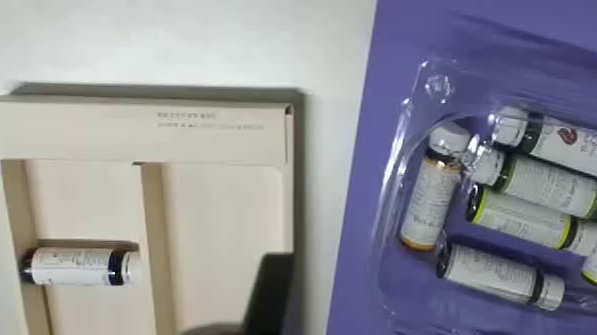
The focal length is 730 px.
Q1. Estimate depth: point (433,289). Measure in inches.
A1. The camera is 18.7 inches from point (433,289).

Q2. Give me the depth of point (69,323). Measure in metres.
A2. 0.524 metres, roughly.

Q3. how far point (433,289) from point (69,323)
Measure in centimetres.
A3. Estimated: 25.4 centimetres.

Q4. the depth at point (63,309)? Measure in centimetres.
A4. The camera is 52.0 centimetres from point (63,309).

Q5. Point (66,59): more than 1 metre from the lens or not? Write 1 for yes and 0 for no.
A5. 0

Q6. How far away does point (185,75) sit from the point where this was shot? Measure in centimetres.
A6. Close to 45.1 centimetres.

